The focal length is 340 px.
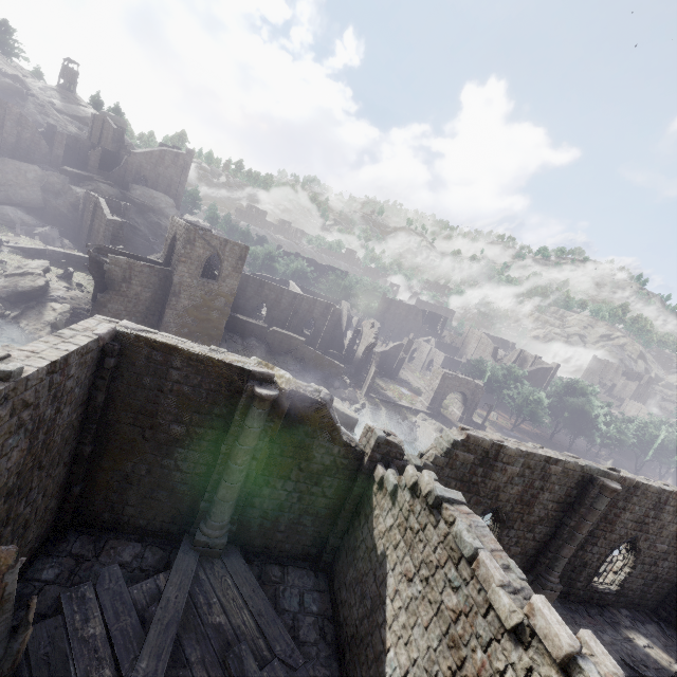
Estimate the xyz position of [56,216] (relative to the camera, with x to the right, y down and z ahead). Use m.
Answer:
(-40.03, -17.35, 48.06)

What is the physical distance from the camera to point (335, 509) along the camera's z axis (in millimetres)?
12383

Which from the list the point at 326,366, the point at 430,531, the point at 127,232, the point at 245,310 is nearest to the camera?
the point at 430,531

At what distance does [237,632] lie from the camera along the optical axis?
9383 mm

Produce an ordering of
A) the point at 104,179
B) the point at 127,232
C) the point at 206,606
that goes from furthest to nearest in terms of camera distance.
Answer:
1. the point at 104,179
2. the point at 127,232
3. the point at 206,606

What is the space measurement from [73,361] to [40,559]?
21.7 feet

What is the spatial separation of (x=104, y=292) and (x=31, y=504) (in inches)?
1001

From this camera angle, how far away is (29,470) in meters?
7.47

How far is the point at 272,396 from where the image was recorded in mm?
10008

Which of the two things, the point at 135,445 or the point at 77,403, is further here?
the point at 135,445

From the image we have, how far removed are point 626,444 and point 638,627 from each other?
226ft

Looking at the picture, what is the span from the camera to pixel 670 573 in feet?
57.2

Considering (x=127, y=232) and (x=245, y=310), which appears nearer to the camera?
(x=245, y=310)

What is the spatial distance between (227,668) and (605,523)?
16.5 metres

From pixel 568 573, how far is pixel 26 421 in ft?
70.6

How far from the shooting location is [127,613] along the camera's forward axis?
27.7 feet

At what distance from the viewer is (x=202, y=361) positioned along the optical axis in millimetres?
9984

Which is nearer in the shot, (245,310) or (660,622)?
(660,622)

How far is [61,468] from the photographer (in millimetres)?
9180

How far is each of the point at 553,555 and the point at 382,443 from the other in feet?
34.2

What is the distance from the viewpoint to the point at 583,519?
47.3 feet

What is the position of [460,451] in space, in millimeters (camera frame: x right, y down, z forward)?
(4591, 4233, 12719)

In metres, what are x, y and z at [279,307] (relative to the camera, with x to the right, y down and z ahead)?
(-8.42, -4.47, 48.53)
